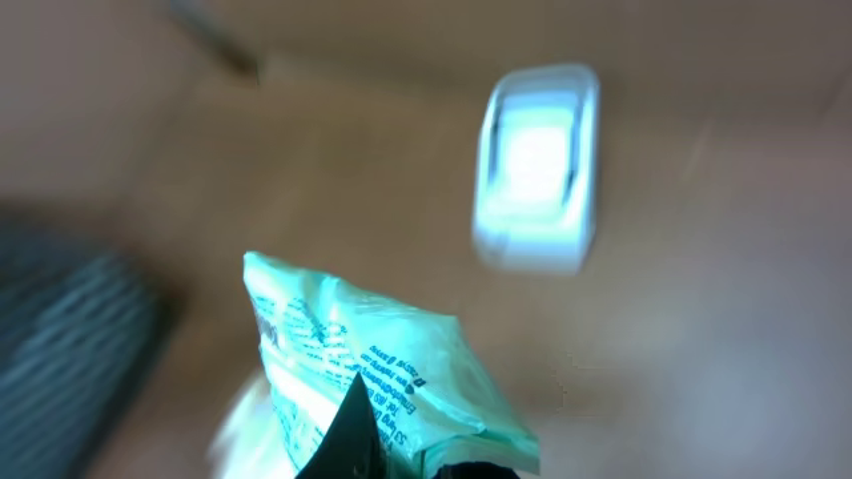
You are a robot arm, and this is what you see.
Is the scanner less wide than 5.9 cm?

No.

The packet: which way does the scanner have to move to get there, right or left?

Left.

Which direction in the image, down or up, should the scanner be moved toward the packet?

Down.

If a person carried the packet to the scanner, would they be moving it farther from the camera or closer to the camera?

Farther.

